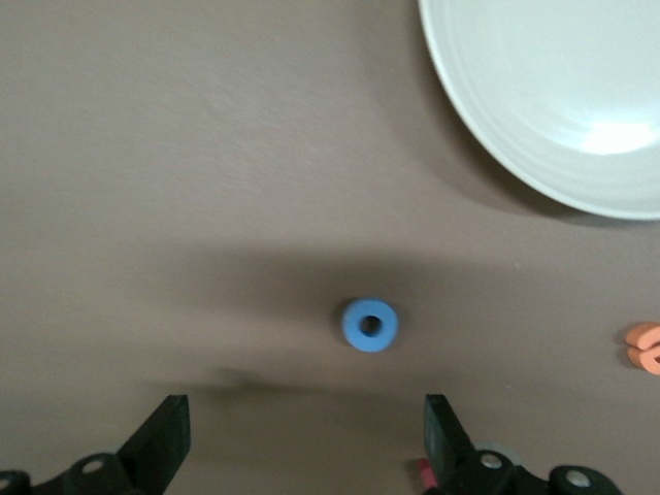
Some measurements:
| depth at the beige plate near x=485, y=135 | 6.5in |
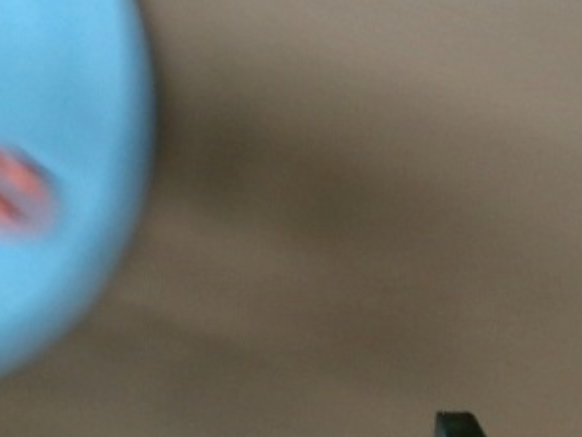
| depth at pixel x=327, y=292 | 10.3in |
